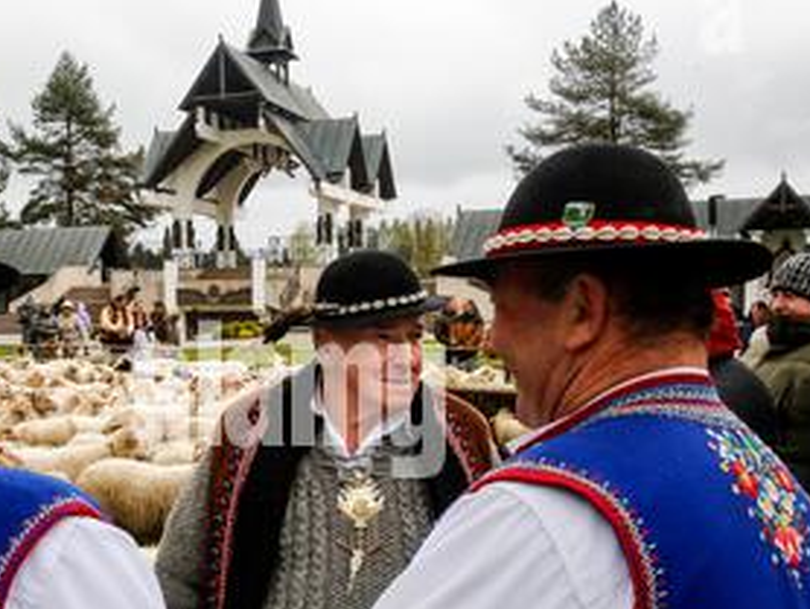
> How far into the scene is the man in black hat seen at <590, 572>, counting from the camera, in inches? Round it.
about 51 in
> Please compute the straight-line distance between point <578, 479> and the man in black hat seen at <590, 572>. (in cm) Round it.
about 9 cm
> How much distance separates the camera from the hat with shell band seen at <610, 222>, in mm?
about 1443 mm
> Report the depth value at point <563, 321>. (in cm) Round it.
about 148 cm
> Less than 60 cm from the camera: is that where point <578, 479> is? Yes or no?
no
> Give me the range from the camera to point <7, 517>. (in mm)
about 1360 mm
